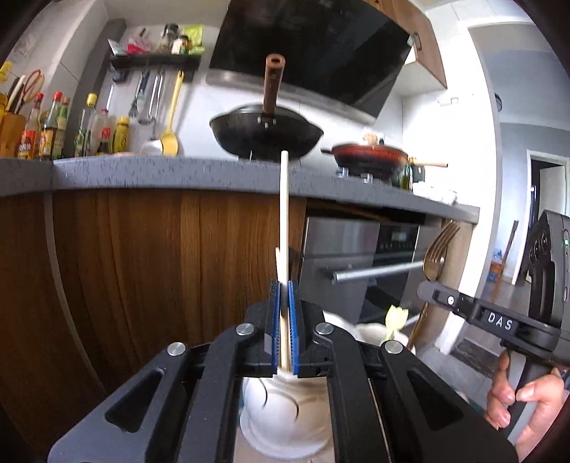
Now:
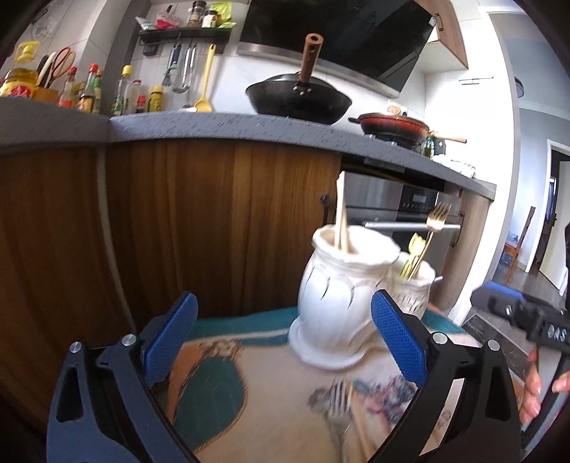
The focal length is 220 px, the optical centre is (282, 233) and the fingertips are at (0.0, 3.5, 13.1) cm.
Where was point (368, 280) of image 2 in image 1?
[314, 397]
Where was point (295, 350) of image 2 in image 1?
[247, 440]
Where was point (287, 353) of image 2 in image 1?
[241, 439]
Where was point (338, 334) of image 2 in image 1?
[288, 437]
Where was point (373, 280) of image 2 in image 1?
[320, 396]
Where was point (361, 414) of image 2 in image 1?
out of view
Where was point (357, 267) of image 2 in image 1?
[300, 386]
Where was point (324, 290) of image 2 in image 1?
[264, 400]
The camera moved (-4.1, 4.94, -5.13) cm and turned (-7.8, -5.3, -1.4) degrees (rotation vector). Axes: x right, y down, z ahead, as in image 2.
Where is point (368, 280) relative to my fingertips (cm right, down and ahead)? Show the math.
Same point in image 1: (314, 397)
Lens distortion: too large to triangulate
Estimated depth ≈ 17.3 cm
Right of the camera ≈ 7.3 cm
Down from the camera ≈ 4.0 cm
Offset = (right, down, depth) - fingertips = (7.3, 4.0, 17.3) - (0.0, 3.5, 13.1) = (7.3, 0.5, 4.2) cm
If I closed now, would that point be between the fingertips? no
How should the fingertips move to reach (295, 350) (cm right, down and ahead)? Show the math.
Same point in image 1: (247, 440)
Lens distortion: too large to triangulate
Estimated depth ≈ 22.4 cm
Right of the camera ≈ 1.5 cm
Down from the camera ≈ 13.3 cm
Offset = (right, down, depth) - fingertips = (1.5, 13.3, 22.4) - (0.0, 3.5, 13.1) = (1.5, 9.8, 9.3) cm
If I closed now, would that point be between the fingertips? no
